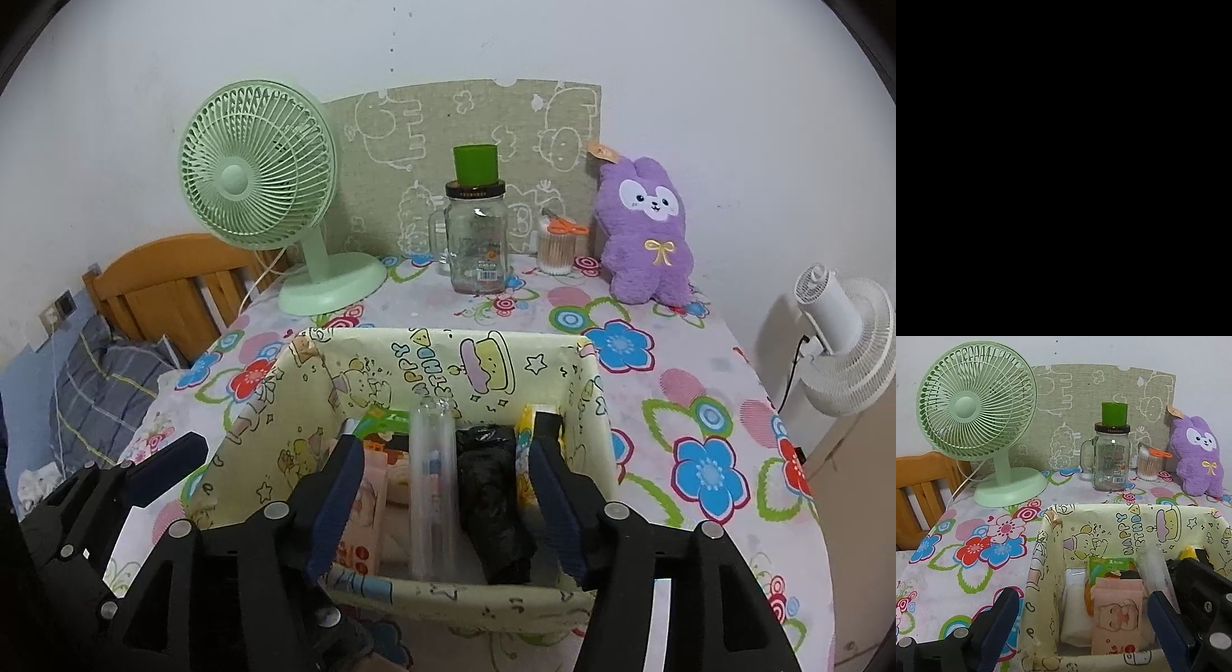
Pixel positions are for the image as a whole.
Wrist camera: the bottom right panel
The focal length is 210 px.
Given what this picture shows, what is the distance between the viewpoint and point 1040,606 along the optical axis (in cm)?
12.7

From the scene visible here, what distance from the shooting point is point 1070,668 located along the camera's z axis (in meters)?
0.080

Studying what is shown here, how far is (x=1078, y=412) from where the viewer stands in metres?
0.496

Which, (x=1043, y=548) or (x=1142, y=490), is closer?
(x=1043, y=548)

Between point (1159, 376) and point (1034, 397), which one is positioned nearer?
point (1034, 397)

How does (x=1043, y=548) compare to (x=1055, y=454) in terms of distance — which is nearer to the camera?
(x=1043, y=548)

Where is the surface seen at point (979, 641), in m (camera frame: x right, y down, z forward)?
(-0.034, 0.052, 0.064)

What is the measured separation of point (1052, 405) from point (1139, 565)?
17.41 inches

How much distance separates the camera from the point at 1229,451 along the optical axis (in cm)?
49.8

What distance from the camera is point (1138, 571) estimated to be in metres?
0.194

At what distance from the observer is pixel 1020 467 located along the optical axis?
1.763 ft

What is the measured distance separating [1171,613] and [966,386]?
0.352 metres

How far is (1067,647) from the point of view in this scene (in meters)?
0.164

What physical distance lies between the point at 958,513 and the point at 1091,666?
413 millimetres

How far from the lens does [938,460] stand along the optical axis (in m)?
0.513

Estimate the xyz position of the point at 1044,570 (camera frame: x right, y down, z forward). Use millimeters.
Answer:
(-15, 50, 152)

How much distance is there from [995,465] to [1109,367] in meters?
0.356
